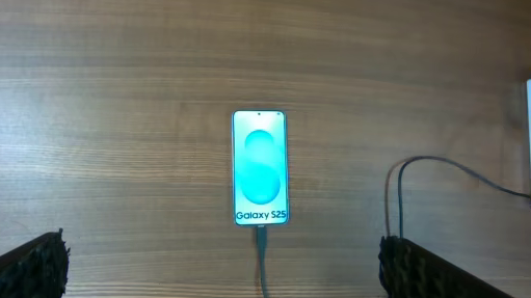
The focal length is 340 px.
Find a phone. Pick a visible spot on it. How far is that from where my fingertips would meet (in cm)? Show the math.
Where the fingertips would meet: at (226, 253), depth ≈ 9.5 cm
Phone: at (258, 126), depth ≈ 43.6 cm
Ahead = object depth − fingertip depth = 43.6 − 9.5 = 34.1 cm
Right of the fingertips ≈ 3.7 cm
Down from the fingertips ≈ -4.4 cm
Straight-line distance = √(ahead² + right² + down²) = √(34.1² + 3.7² + (-4.4)²) = 34.6 cm
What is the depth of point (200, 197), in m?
0.422
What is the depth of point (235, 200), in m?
0.422
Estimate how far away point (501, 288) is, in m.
0.475
